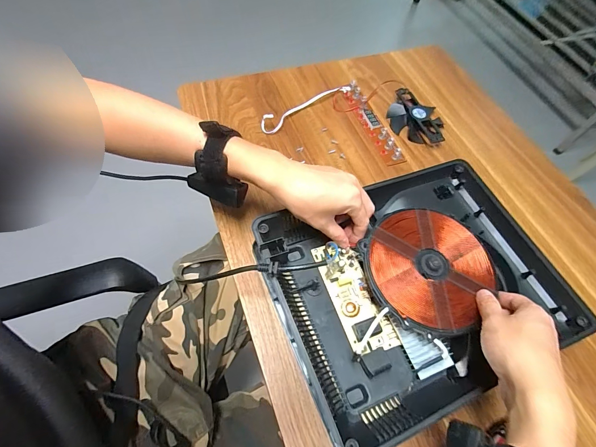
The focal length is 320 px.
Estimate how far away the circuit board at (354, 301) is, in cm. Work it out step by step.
Edge pixels: (341, 249), (387, 349)
Physical span ≈ 13.4 cm
Span in pixels = √((387 − 341)² + (349 − 249)²) = 110 px
Depth = focal length × physical span / span in pixels = 320 × 13.4 / 110 = 39.0 cm
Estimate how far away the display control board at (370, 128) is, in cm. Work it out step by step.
Edge pixels: (388, 80), (388, 165)
Physical span ≈ 15.6 cm
Span in pixels = 165 − 80 = 85 px
Depth = focal length × physical span / span in pixels = 320 × 15.6 / 85 = 58.7 cm
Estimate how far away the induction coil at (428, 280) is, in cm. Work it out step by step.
Edge pixels: (364, 272), (495, 272)
Physical span ≈ 15.6 cm
Span in pixels = 495 − 364 = 131 px
Depth = focal length × physical span / span in pixels = 320 × 15.6 / 131 = 38.1 cm
